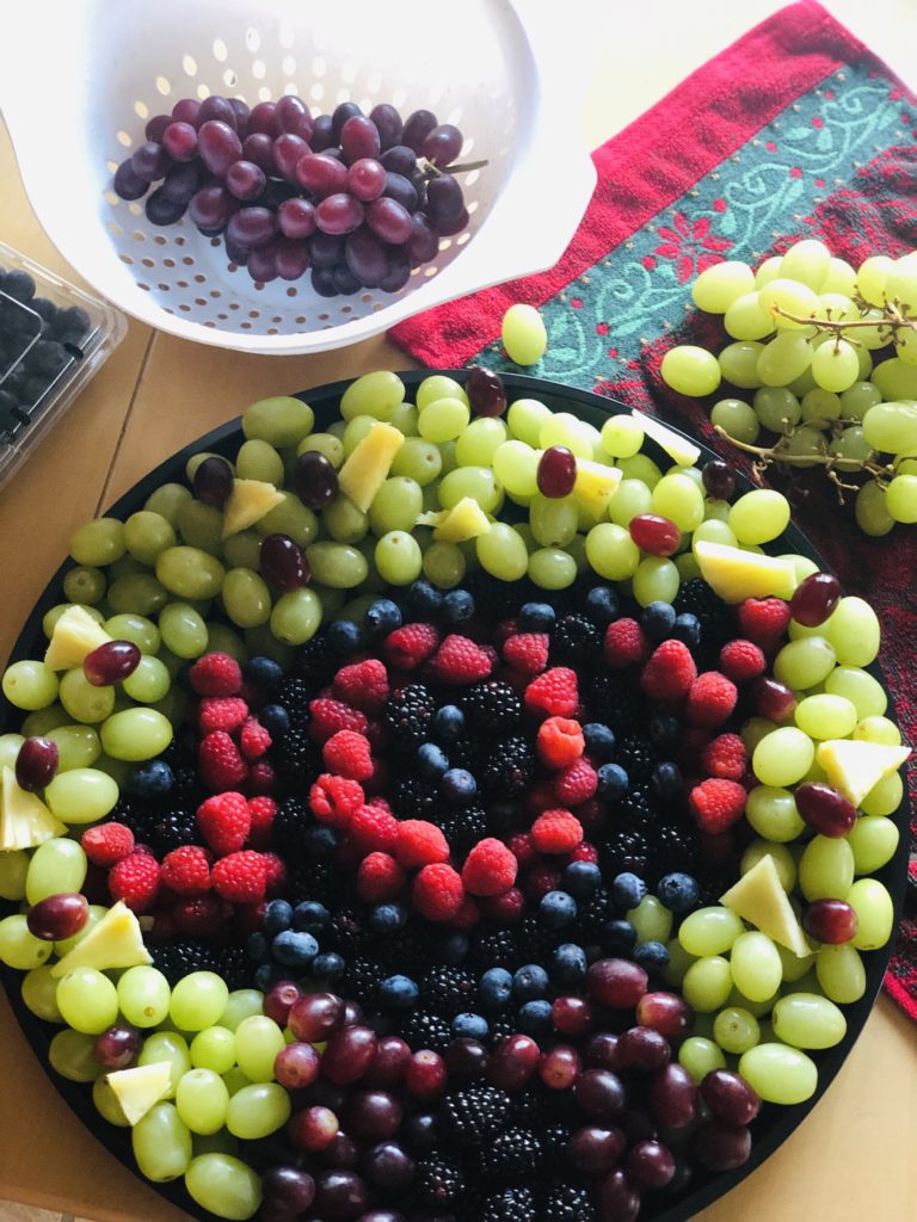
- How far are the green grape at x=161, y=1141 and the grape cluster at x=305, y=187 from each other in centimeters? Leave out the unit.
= 34.7
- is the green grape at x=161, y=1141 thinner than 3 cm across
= yep
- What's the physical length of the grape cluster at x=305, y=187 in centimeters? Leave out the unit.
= 13.1
